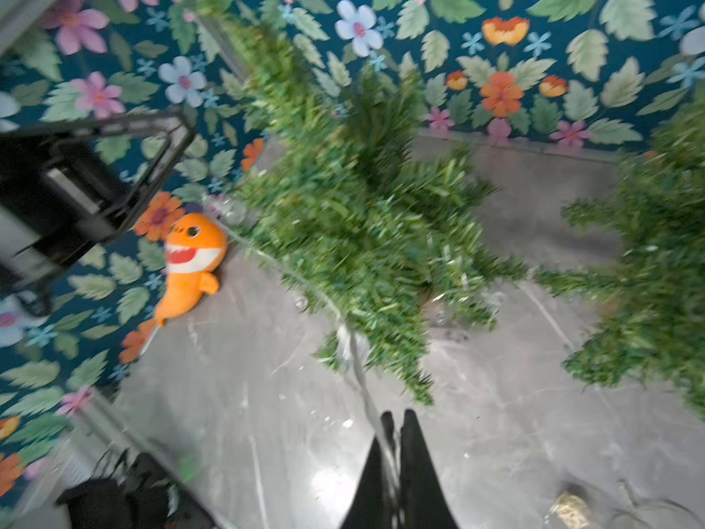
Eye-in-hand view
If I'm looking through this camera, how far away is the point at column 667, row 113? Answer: About 35.1 cm
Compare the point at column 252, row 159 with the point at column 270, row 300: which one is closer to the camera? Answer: The point at column 270, row 300
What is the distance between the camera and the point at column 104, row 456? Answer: About 63.2 cm
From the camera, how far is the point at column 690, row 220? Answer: About 17.7 cm
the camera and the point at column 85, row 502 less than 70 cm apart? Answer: Yes
